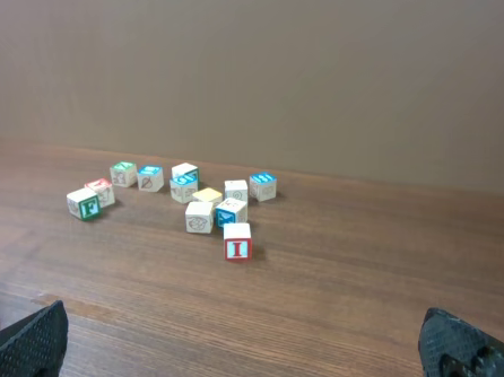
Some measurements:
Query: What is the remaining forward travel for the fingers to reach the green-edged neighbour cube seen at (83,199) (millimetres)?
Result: Approximately 366 millimetres.
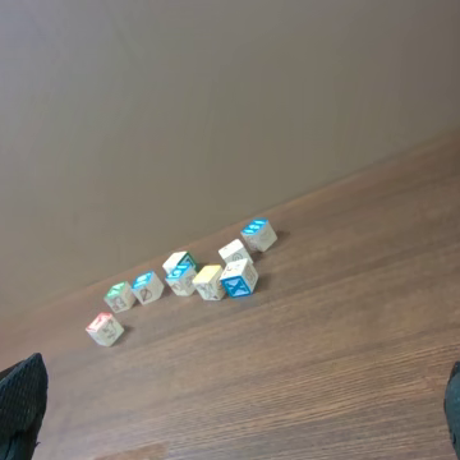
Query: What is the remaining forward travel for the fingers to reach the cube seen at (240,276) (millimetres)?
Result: Approximately 328 millimetres.
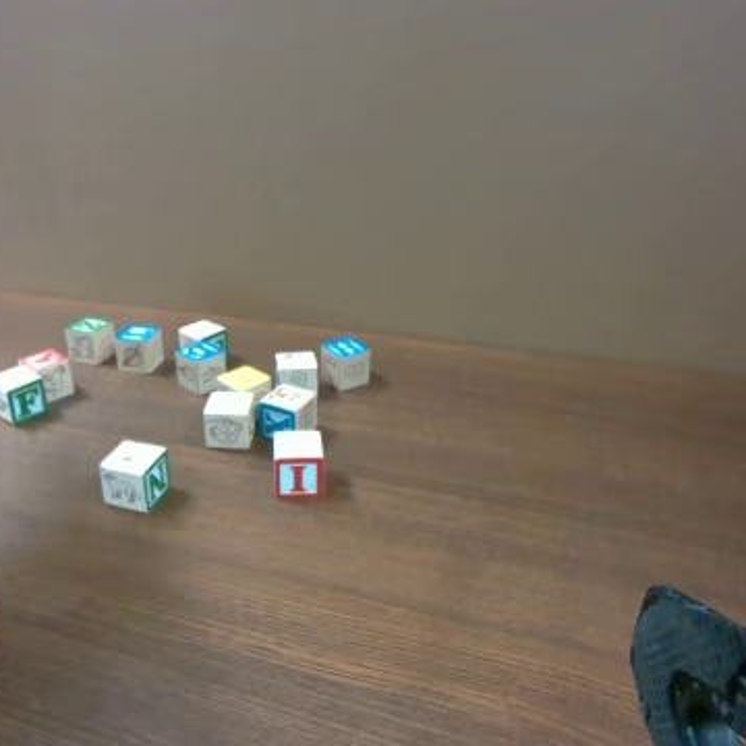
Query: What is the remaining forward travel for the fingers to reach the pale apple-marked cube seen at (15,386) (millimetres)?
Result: Approximately 366 millimetres.
